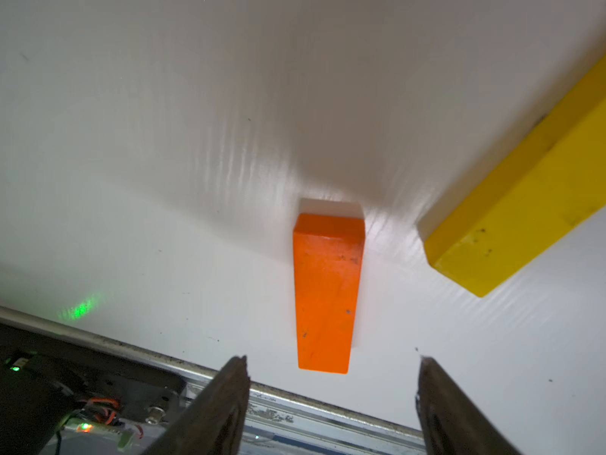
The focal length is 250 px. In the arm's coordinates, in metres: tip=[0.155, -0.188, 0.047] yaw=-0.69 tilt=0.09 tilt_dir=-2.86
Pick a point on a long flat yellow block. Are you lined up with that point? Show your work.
Long flat yellow block: at (559, 157)
Spot straight below the gripper: (335, 312)
Gap right in the picture ≈ 0.067 m
Gap up in the picture ≈ 0.070 m
Picture right, in the arm's axes = (cos(yaw), sin(yaw)) = (cos(-0.69), sin(-0.69)) = (0.771, -0.637)
Picture up, in the arm's axes = (-sin(yaw), cos(yaw)) = (0.637, 0.771)
Move = gap right × picture right + gap up × picture up = 0.067 × (0.771, -0.637) + 0.070 × (0.637, 0.771) = (0.096, 0.011) m
Target = tip + move = (0.155, -0.188) + (0.096, 0.011) = (0.251, -0.177) m
Length of the move = √(0.096² + 0.011²) = 0.097 m
Lined up (within 0.02 m)? 0.097 ≥ 0.02, so no
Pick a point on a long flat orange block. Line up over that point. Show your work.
Long flat orange block: at (326, 291)
Spot straight below the gripper: (335, 312)
Gap right in the picture ≈ -0.005 m
Gap up in the picture ≈ 0.012 m
Picture right, in the arm's axes = (cos(yaw), sin(yaw)) = (cos(-0.69), sin(-0.69)) = (0.771, -0.637)
Picture up, in the arm's axes = (-sin(yaw), cos(yaw)) = (0.637, 0.771)
Move = gap right × picture right + gap up × picture up = -0.005 × (0.771, -0.637) + 0.012 × (0.637, 0.771) = (0.004, 0.012) m
Target = tip + move = (0.155, -0.188) + (0.004, 0.012) = (0.159, -0.176) m
Length of the move = √(0.004² + 0.012²) = 0.013 m
Lined up before moving (within 0.02 m)? 0.013 < 0.02, so yes
